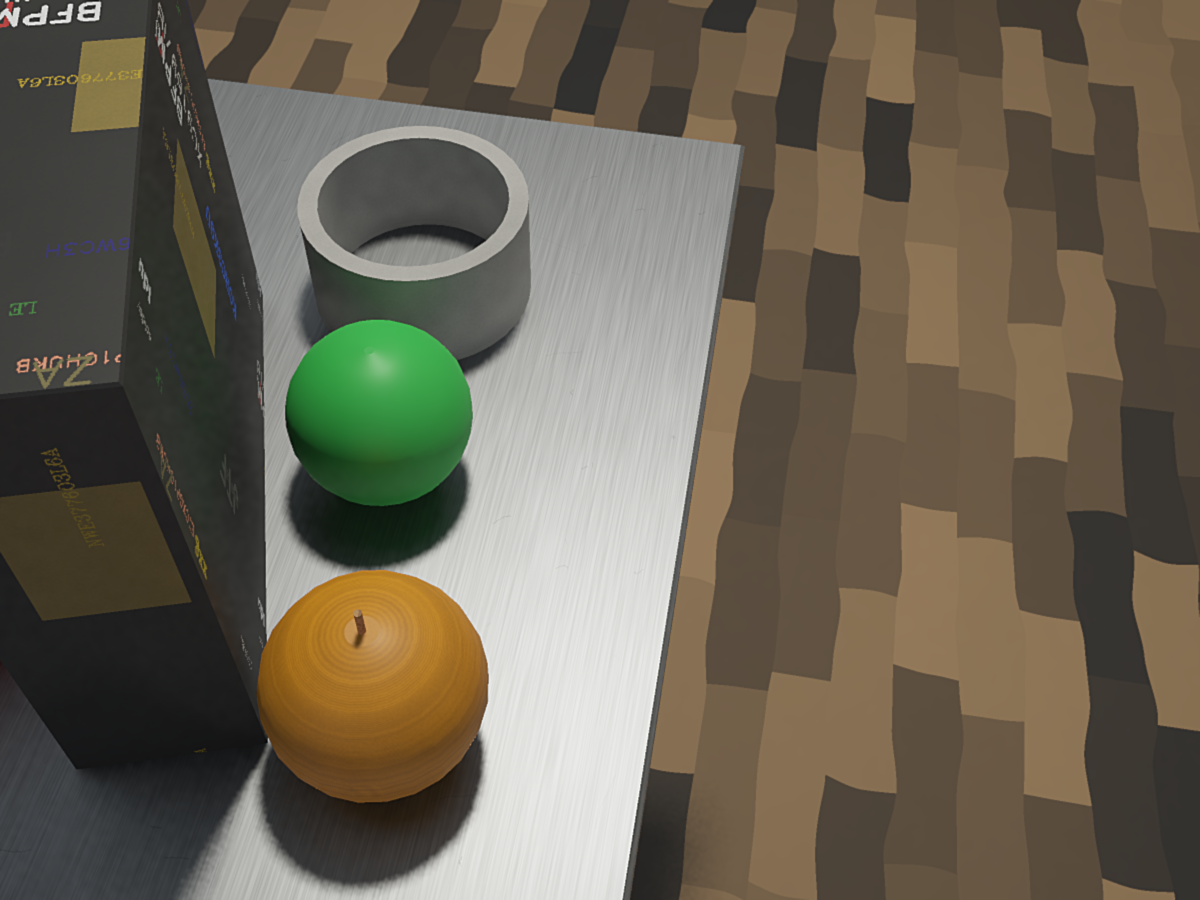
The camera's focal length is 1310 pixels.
Euclidean distance the ball seen at column 378, row 412 to pixel column 1105, row 575 (m)	0.94
the ball seen at column 378, row 412 depth value (m)	0.44
pixel column 846, row 242 distance from lens (m)	1.47
depth at pixel column 1105, row 575 (m)	1.20
point-to-point distance pixel column 46, row 410–pixel column 415, row 570 (m)	0.20
camera range to pixel column 979, row 224 (m)	1.49
distance pixel column 346, row 342 to pixel column 979, row 224 (m)	1.18
